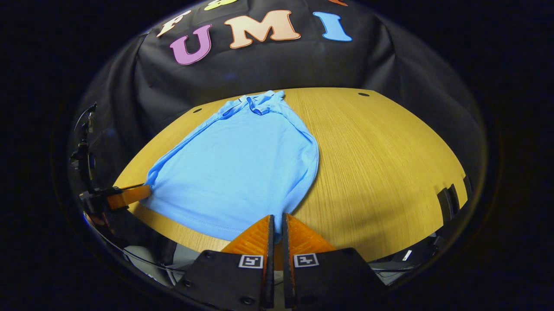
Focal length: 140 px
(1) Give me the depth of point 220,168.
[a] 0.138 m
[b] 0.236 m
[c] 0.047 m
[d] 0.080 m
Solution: b
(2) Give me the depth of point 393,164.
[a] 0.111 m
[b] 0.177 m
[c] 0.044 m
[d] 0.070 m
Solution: b
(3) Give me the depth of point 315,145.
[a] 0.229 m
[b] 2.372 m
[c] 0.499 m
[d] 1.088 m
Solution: a
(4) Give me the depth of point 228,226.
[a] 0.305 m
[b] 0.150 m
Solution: b
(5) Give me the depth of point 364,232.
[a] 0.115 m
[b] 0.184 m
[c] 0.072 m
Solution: a
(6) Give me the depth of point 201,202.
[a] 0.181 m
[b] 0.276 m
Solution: a
